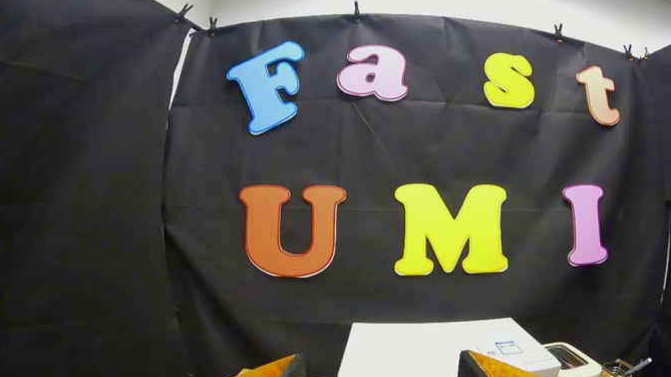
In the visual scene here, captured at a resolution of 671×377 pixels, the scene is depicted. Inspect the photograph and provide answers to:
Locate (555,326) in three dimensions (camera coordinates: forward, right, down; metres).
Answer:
(0.750, 0.686, 0.491)

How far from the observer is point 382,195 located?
0.90 metres

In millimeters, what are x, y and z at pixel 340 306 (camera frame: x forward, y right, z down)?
(847, 6, 375)

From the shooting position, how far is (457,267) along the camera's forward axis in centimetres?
84.6

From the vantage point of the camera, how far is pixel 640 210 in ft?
2.33

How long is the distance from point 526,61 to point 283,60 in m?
0.83

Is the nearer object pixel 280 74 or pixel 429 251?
pixel 429 251

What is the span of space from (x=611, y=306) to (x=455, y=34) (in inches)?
47.36

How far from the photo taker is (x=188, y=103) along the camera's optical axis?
961 mm

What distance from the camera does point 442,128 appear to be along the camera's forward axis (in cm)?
90.5

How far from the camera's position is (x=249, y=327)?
0.85m

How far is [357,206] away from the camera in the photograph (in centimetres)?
89.7

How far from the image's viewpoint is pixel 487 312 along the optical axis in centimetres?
80.4

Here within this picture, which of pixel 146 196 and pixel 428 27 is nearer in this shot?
pixel 146 196

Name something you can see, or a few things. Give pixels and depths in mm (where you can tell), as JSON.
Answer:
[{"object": "wire holder", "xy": [615, 376]}, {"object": "toaster", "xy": [577, 363], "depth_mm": 441}]

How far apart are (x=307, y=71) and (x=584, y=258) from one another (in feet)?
3.67

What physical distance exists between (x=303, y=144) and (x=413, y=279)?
1.788 feet
